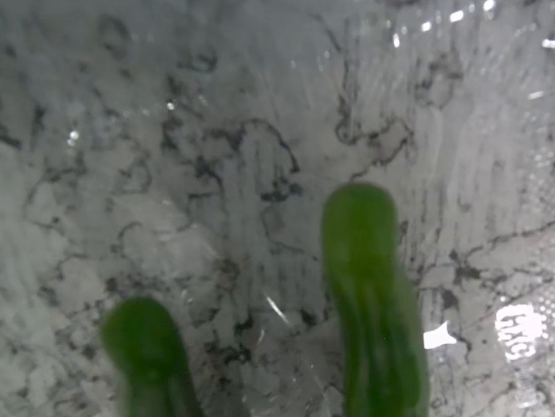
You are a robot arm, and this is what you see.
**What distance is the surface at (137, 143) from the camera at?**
83 millimetres from the camera.

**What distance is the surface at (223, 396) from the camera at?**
94 millimetres from the camera.

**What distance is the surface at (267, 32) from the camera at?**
75 millimetres from the camera.

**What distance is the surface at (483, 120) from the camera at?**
71 millimetres from the camera.

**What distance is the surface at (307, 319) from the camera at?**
86 millimetres from the camera.

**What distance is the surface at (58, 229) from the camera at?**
90 millimetres from the camera.

